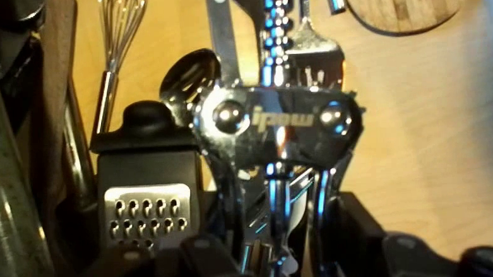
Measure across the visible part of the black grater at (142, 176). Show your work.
Actual size ≈ 8.5 cm
Opposite edges: (97, 181), (200, 171)
Size in pixels = √((200 − 97)² + (181 − 171)²) = 103 px
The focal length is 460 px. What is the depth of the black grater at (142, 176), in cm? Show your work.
Distance from the camera = focal length × actual size ÷ size in pixels = 460 × 8.5 ÷ 103 = 38.0 cm
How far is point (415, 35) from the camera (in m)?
0.38
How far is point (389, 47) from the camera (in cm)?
38.7
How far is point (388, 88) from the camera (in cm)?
38.9
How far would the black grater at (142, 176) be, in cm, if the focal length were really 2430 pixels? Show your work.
Distance from the camera = focal length × actual size ÷ size in pixels = 2430 × 8.5 ÷ 103 = 200.5 cm
